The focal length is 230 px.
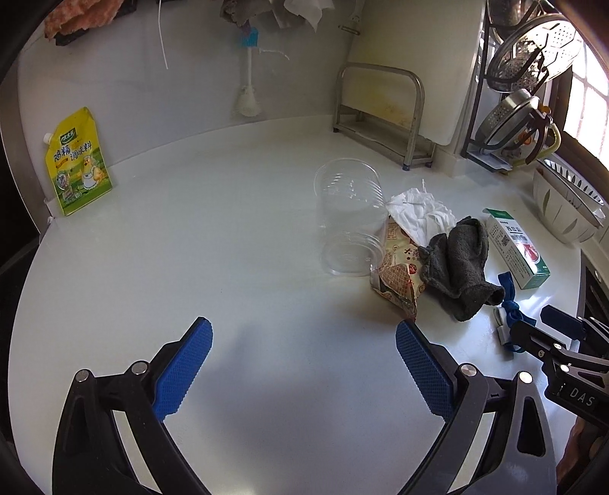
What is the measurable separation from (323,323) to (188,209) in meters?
0.210

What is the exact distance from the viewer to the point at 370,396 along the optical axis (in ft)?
0.406

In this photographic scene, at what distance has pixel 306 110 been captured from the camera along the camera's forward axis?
0.426 metres

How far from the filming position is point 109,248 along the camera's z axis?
208 millimetres

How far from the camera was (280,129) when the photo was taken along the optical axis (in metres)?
0.424

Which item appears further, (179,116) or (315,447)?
(179,116)

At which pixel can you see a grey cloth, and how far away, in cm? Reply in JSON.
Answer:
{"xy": [457, 263], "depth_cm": 15.4}

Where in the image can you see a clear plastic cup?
(350,217)

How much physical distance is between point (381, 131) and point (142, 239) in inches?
18.27

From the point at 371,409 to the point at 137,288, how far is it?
214 mm

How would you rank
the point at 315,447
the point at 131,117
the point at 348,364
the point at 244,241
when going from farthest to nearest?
the point at 131,117 > the point at 244,241 > the point at 348,364 > the point at 315,447

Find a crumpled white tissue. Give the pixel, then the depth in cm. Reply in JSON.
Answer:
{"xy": [419, 209], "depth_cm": 19.5}

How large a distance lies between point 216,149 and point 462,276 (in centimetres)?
43.1

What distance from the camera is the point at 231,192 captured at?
0.929 feet

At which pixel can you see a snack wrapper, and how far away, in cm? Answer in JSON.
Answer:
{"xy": [398, 270], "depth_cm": 16.0}

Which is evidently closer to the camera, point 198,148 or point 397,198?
point 397,198

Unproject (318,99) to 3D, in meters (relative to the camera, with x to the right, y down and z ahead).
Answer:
(0.028, -0.330, 0.418)

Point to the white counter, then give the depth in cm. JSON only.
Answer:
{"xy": [190, 248], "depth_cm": 21.1}

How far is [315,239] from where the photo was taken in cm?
22.2

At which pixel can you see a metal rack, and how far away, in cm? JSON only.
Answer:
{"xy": [381, 114], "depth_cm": 34.8}

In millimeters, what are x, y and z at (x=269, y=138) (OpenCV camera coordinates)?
(-71, -235, 425)

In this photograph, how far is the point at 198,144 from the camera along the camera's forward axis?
1.197 feet

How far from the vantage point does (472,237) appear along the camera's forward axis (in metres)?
0.169
